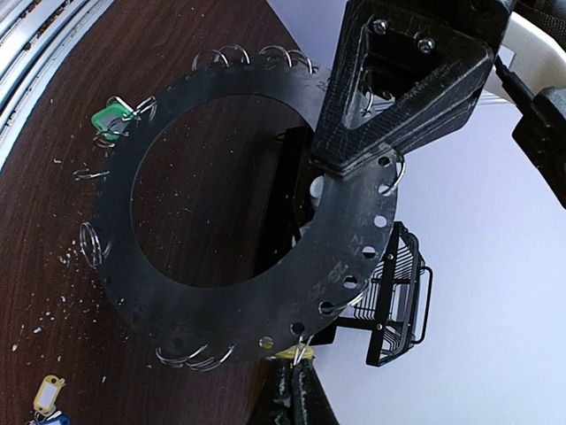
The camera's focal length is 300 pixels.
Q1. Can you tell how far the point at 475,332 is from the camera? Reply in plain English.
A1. About 20.7 inches.

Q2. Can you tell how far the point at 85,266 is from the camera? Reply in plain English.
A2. About 10.7 inches.

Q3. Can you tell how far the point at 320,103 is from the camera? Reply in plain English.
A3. About 4.7 inches.

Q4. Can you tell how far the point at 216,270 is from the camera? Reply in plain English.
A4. About 17.4 inches.

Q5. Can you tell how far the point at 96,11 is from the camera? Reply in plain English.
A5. About 10.1 inches.

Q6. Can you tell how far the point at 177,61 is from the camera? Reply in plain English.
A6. About 14.6 inches.

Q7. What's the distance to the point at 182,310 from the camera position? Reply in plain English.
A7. Approximately 4.0 inches.

